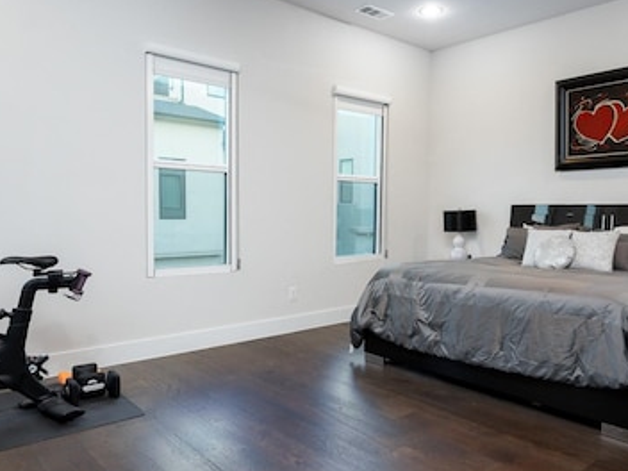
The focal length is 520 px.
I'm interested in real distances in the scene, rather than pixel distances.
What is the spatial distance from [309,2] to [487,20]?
5.84 feet

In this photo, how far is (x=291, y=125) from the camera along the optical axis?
4.84 m

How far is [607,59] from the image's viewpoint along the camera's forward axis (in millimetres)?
4548

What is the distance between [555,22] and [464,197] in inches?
75.9

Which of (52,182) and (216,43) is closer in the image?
(52,182)

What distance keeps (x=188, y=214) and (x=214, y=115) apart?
88 cm

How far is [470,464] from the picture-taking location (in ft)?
7.56

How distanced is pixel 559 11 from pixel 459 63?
3.96 feet

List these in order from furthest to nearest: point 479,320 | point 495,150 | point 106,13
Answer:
point 495,150
point 106,13
point 479,320

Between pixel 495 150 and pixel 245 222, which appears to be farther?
pixel 495 150

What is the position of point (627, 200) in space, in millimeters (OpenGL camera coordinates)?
(2772, 307, -4440)

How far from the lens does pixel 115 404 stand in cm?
309

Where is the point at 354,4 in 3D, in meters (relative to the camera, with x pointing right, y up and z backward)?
(0.38, 2.12, -4.76)

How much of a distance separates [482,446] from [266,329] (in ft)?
8.32

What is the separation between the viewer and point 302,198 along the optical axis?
4954 mm

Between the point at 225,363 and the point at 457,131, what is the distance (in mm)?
3663

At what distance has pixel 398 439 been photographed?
2.57m

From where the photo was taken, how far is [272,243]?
15.6ft

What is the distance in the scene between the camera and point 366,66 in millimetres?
5434

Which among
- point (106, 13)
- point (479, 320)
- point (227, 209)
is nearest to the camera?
point (479, 320)

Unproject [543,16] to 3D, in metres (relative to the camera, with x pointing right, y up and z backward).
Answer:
(2.22, 2.11, -4.92)

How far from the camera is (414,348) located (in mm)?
3460

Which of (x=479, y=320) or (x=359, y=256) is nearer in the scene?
(x=479, y=320)
